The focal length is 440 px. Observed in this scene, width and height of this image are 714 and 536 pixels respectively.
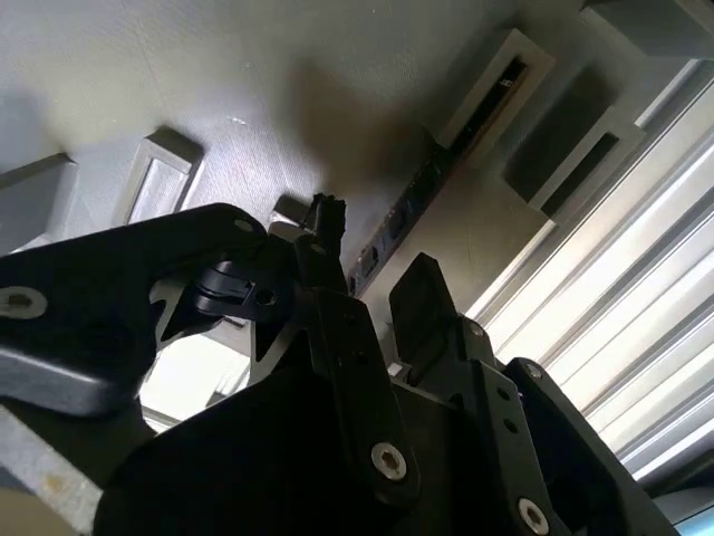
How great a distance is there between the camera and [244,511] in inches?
2.26

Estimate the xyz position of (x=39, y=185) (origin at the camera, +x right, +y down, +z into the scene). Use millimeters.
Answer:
(-106, -27, 146)

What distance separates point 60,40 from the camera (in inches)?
5.34

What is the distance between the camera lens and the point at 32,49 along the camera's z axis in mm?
137

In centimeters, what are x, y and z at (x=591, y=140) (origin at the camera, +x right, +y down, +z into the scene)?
(6.9, -3.7, 12.9)

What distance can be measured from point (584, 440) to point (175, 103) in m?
0.15

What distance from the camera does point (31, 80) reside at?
14.1 cm

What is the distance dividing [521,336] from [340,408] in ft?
0.50

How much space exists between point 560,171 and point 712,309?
11.9 cm

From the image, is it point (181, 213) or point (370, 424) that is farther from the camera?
point (181, 213)

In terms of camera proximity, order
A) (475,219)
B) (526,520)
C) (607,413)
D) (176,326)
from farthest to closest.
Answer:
(607,413), (475,219), (176,326), (526,520)

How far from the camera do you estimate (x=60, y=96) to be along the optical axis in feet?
0.47

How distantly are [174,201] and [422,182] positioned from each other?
0.284 feet

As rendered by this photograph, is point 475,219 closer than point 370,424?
No

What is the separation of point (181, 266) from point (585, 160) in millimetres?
120

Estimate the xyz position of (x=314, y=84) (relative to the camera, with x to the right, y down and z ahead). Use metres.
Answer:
(-0.013, -0.059, 0.141)

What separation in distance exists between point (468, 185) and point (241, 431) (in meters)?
0.12

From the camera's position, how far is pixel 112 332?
0.07m

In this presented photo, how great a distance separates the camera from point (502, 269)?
0.566 feet

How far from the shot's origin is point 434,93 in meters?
0.14

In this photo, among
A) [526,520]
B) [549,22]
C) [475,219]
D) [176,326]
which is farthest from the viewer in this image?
[475,219]

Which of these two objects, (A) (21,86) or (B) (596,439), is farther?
(A) (21,86)

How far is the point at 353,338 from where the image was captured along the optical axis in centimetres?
8.4
